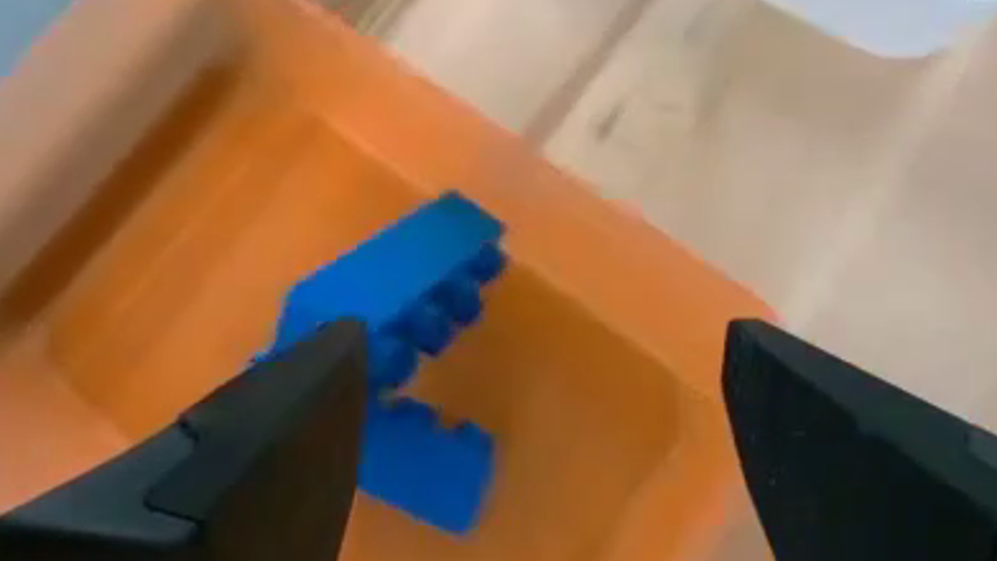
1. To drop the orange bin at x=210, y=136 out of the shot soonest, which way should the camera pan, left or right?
right
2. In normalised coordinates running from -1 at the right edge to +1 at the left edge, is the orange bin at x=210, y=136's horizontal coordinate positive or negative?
positive
